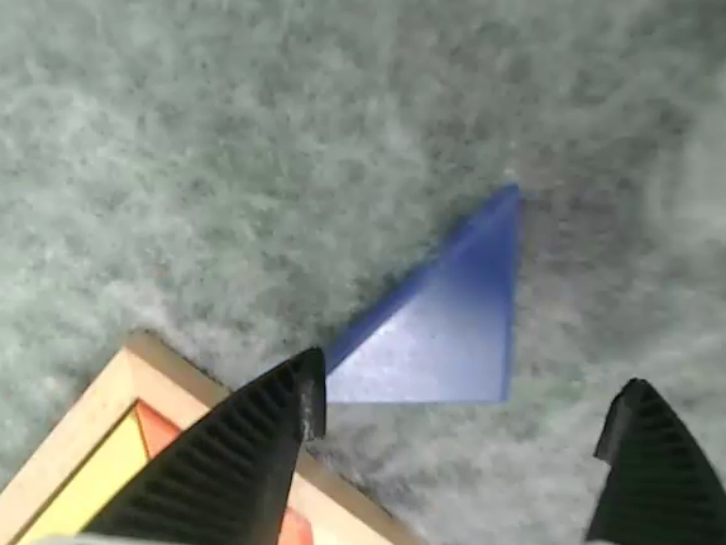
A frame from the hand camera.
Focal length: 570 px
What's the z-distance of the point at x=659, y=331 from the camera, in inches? approx. 4.9 in
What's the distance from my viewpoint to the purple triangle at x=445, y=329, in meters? approx. 0.123 m
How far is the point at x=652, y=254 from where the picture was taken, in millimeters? approx. 118 mm
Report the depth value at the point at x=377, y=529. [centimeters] approx. 14.4 cm
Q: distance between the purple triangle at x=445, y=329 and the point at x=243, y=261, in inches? approx. 1.9 in
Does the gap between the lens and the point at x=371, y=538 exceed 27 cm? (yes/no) no
